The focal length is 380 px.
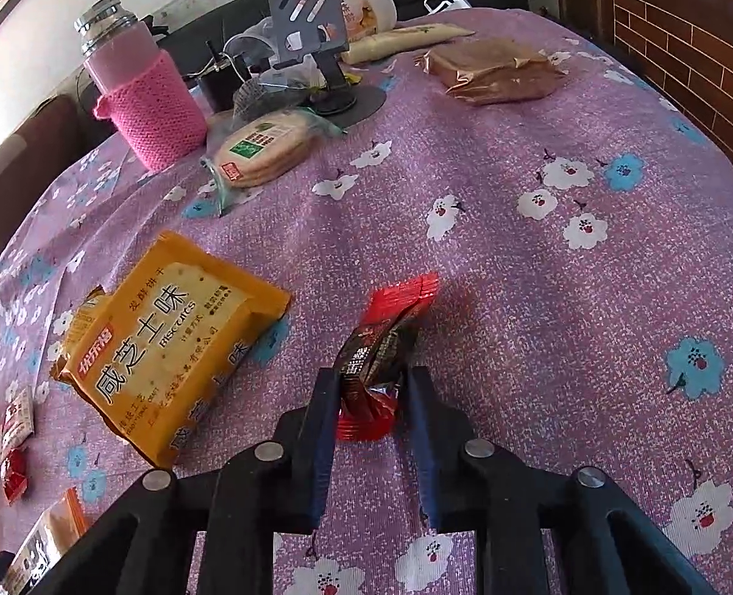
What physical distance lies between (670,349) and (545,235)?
68mm

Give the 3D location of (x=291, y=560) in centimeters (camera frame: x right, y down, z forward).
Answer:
(-2.5, 8.7, 10.0)

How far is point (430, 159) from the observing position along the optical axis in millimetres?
188

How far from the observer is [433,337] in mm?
130

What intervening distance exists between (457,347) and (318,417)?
0.056 metres

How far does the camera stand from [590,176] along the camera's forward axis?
0.145 m

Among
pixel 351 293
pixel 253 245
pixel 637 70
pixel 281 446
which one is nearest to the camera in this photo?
pixel 281 446

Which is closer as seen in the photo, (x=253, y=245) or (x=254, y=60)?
(x=253, y=245)

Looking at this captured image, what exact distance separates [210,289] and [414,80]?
22.5 cm

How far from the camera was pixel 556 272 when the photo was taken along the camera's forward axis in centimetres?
12.8

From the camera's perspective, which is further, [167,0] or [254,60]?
[167,0]

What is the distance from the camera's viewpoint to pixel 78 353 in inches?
5.20

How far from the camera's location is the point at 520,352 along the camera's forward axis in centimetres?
11.6

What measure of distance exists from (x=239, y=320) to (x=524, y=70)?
219mm

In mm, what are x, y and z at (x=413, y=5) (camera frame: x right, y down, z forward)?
(156, -977, 968)

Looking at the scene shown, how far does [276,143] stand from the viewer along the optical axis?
9.22 inches

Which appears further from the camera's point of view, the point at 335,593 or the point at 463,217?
the point at 463,217

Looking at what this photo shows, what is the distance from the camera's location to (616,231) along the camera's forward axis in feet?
0.409

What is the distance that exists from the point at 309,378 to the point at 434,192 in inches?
4.07

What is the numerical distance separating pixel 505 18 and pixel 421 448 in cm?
41.0

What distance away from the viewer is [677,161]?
0.129m

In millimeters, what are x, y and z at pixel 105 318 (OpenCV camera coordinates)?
(-120, 11, 142)

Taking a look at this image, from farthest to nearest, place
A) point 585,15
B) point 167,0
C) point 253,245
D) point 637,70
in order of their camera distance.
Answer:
point 167,0 → point 585,15 → point 637,70 → point 253,245
